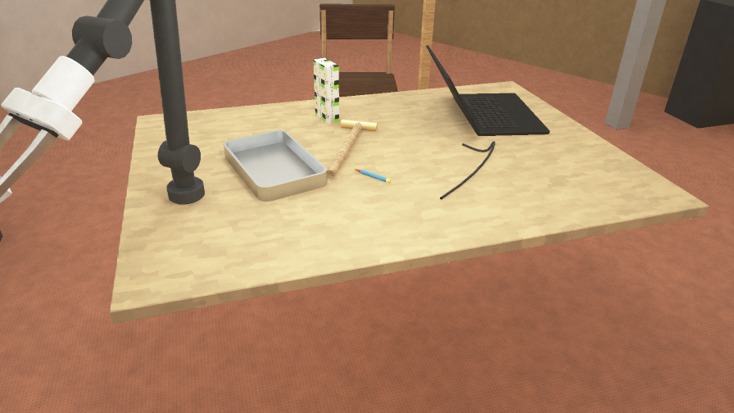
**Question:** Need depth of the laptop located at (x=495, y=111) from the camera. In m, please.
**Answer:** 1.78 m

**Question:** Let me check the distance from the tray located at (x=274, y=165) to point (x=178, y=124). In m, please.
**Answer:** 0.31 m

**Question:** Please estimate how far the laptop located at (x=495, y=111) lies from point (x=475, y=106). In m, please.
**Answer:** 0.07 m

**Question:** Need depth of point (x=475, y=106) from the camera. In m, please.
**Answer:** 1.81 m

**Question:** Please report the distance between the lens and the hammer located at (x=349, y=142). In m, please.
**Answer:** 1.53 m

